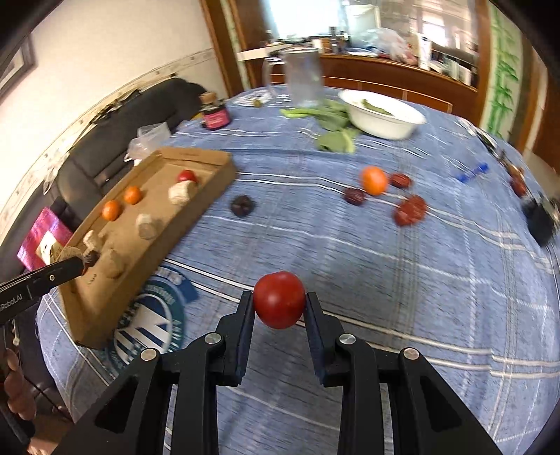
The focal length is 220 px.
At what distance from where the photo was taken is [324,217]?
0.221 metres

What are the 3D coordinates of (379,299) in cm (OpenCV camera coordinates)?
(8.7, 4.9, 16.2)

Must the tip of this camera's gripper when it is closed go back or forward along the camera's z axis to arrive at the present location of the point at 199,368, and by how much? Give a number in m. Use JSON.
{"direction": "back", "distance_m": 0.069}

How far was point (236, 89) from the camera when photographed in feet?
4.081

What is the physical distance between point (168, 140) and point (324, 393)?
1.791 feet

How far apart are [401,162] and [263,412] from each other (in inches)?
13.30

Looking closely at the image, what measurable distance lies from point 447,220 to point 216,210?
28.3 cm

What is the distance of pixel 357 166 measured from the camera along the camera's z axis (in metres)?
0.261

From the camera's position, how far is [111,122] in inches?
29.92

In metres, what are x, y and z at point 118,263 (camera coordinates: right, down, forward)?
(-0.195, 0.027, 0.212)

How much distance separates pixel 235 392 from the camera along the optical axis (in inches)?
5.30

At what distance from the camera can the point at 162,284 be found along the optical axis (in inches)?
8.12

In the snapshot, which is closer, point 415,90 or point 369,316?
point 369,316

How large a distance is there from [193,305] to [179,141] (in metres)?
0.384

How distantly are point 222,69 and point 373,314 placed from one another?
1.612 meters

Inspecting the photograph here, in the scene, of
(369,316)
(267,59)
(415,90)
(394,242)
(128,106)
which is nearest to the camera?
(369,316)

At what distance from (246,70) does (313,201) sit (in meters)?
1.278

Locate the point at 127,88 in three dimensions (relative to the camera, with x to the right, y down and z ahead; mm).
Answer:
(-930, -957, 833)

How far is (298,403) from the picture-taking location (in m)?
0.125

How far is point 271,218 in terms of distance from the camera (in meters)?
0.234

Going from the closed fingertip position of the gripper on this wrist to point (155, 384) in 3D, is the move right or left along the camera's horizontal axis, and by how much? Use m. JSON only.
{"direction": "left", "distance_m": 0.043}

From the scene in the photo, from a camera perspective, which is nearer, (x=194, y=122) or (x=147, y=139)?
(x=194, y=122)

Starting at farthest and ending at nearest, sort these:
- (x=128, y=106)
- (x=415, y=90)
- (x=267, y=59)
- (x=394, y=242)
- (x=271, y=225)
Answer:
(x=128, y=106) → (x=415, y=90) → (x=267, y=59) → (x=271, y=225) → (x=394, y=242)

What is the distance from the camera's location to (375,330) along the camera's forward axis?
0.148m

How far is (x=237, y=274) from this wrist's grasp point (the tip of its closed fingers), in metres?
0.080

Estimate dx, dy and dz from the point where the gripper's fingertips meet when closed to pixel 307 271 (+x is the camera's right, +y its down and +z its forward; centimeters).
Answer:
(2.6, -0.9, 6.0)

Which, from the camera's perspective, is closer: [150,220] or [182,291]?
[182,291]
